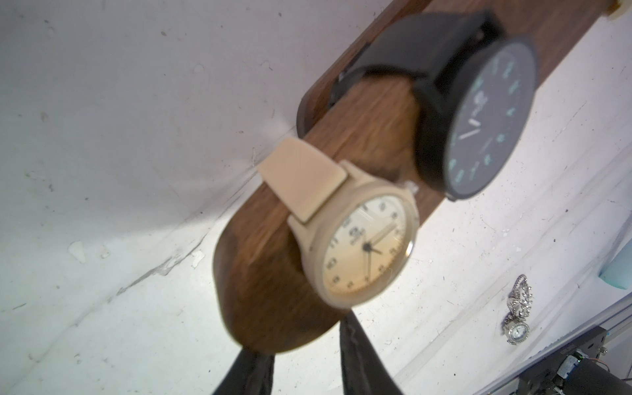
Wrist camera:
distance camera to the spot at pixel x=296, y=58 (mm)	124
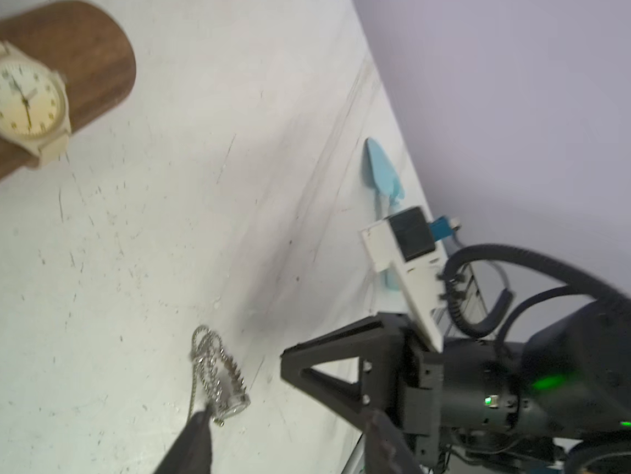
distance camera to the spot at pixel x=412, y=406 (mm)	233
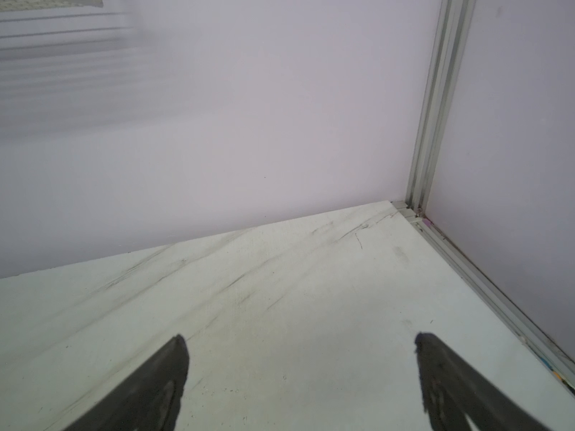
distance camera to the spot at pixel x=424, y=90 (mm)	400
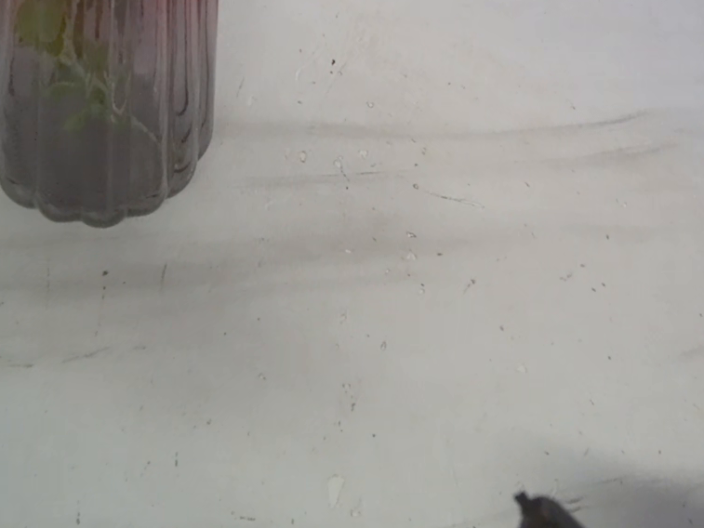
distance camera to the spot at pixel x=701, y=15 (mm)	472
